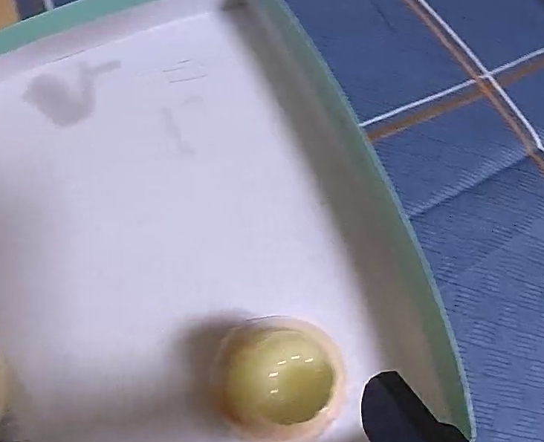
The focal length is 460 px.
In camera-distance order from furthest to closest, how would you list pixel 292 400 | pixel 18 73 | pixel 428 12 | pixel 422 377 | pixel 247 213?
pixel 428 12 → pixel 18 73 → pixel 247 213 → pixel 422 377 → pixel 292 400

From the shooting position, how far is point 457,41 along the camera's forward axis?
232mm

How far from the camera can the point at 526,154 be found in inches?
8.13

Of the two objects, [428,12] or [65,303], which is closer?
[65,303]

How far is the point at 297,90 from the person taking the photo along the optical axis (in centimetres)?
20.0

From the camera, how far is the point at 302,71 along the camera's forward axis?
0.635 feet

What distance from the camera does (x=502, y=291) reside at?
0.586 ft

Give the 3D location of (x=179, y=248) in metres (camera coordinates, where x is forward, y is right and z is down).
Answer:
(0.175, -0.036, 0.011)

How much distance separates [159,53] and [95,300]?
0.414 ft

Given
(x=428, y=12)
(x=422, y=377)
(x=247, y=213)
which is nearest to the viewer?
(x=422, y=377)

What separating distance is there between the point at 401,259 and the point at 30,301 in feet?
0.474

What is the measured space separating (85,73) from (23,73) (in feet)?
0.122

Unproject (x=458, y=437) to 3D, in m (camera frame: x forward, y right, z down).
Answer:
(0.079, 0.040, 0.042)

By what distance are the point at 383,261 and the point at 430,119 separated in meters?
0.082

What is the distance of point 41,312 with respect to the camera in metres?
0.161

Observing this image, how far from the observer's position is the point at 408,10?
0.239 m

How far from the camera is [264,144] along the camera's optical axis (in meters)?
0.195

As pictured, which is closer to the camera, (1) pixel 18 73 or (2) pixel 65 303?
(2) pixel 65 303

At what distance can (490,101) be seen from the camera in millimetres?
217

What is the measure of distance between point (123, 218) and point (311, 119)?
0.090 m

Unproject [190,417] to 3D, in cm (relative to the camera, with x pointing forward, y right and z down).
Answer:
(15.1, -2.7, 7.1)

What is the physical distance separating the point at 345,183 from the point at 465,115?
8.3cm
